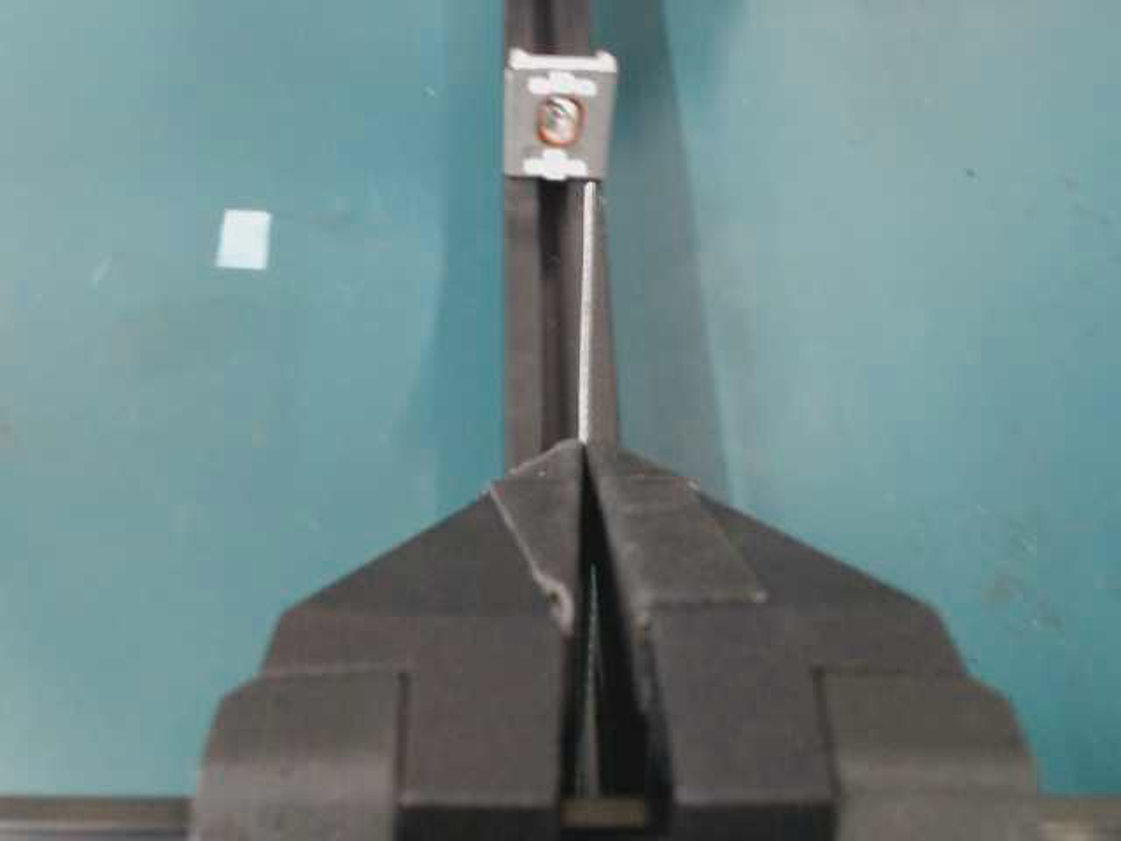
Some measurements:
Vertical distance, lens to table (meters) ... 0.201
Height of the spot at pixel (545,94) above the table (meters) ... 0.059
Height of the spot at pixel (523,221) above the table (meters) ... 0.038
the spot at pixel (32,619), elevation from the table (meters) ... 0.000
